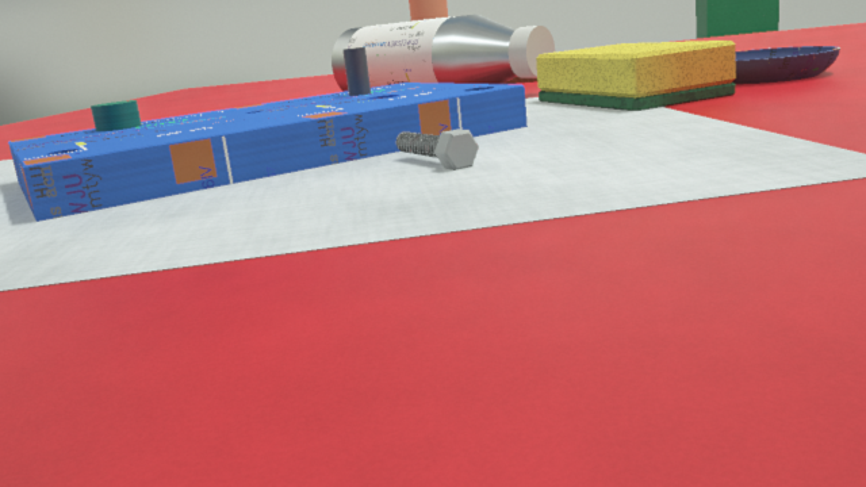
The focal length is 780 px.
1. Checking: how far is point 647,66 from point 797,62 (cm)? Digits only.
10.1
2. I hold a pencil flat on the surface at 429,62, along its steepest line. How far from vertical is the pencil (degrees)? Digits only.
2
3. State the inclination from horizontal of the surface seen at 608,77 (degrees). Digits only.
90
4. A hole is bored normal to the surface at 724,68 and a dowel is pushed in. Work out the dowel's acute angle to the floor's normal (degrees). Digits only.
90
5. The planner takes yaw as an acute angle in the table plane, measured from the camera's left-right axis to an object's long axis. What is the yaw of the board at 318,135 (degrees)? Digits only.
30
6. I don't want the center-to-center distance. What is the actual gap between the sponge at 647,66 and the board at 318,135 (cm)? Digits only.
5.1
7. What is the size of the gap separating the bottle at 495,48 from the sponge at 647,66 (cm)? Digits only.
2.2
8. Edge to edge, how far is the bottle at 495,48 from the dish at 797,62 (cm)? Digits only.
8.0
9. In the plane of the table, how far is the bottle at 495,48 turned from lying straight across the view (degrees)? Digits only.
42
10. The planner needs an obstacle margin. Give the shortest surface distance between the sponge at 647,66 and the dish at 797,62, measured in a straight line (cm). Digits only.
2.3
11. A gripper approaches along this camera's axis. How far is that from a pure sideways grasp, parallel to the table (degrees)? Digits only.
16
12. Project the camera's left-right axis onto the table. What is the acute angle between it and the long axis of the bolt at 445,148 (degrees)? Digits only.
59
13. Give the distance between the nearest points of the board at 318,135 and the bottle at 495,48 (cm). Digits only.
5.8
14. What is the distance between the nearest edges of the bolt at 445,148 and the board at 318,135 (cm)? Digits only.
1.7
